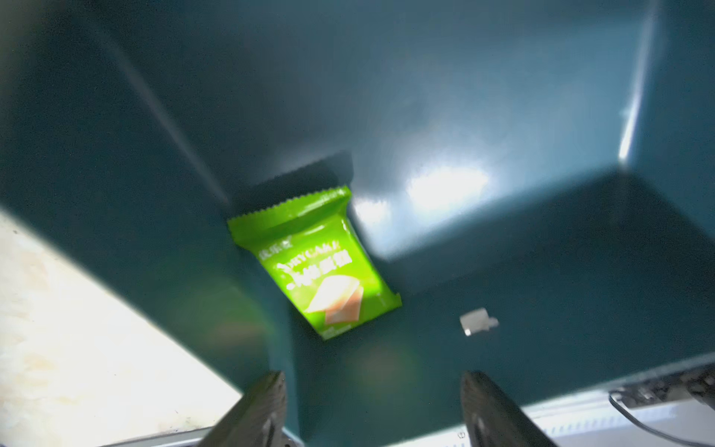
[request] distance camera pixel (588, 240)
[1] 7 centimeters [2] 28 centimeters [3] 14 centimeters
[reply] 3
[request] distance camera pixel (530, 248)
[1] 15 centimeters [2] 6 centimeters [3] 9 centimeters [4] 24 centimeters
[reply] 1
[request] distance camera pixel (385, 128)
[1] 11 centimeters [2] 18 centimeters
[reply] 1
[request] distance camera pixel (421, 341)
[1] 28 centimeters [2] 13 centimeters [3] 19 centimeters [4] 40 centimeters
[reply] 2
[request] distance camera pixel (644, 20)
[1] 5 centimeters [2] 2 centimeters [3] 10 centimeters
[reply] 3
